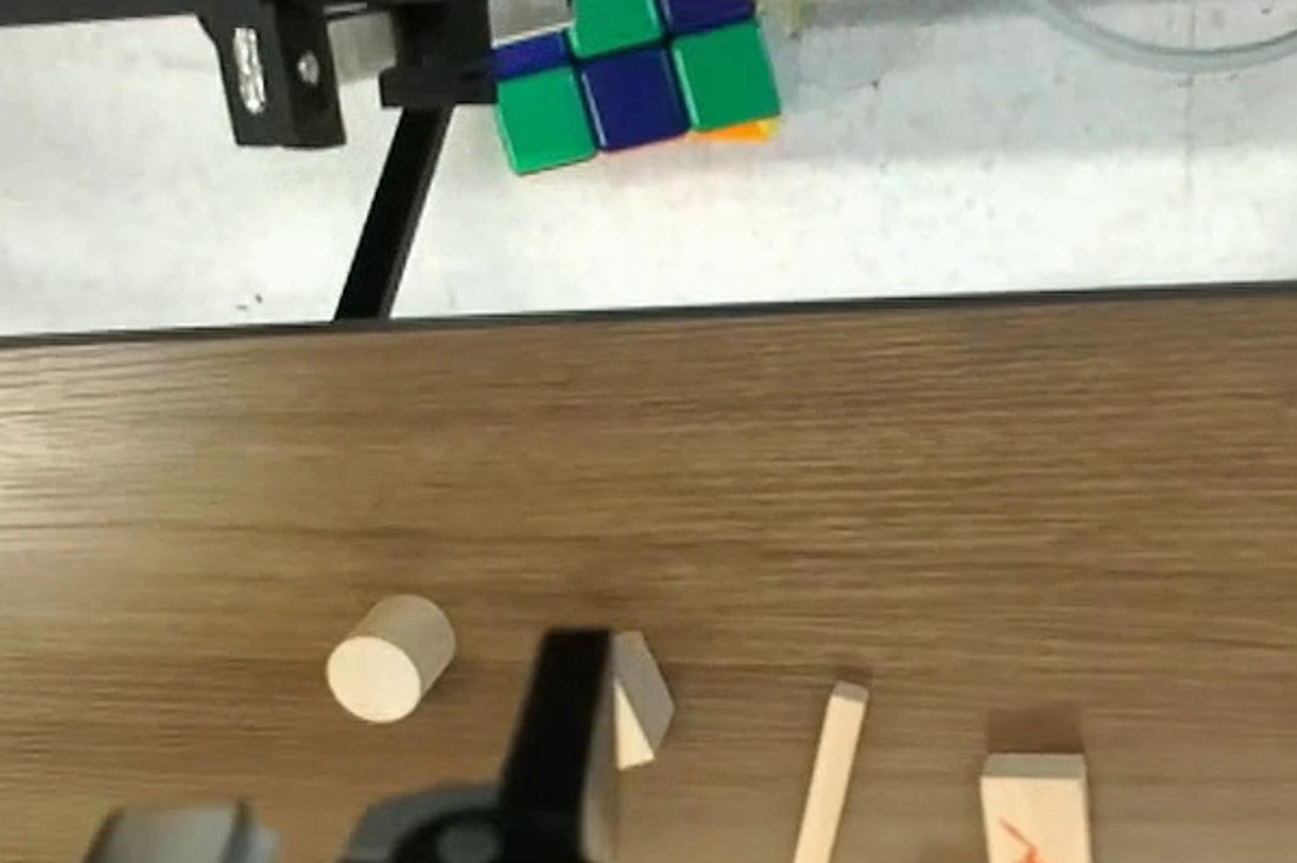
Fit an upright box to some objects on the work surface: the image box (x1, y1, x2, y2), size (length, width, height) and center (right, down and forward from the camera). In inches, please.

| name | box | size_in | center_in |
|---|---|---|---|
| wooden cylinder | [328, 593, 455, 723] | [1.1, 1.1, 1.3] | [-2.9, 2.6, 18.9] |

